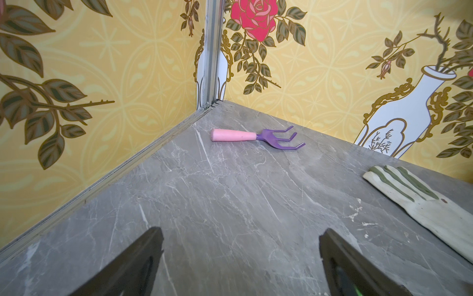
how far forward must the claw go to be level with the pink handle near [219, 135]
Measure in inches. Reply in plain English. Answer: Only counting the approach direction, the pink handle near [219, 135] is forward of the fingertip plane by 10.1 in.
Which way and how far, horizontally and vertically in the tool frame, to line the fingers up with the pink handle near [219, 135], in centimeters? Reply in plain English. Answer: To center the pink handle near [219, 135] on the tool axis, the gripper moves 3.8 cm left and 5.4 cm down.
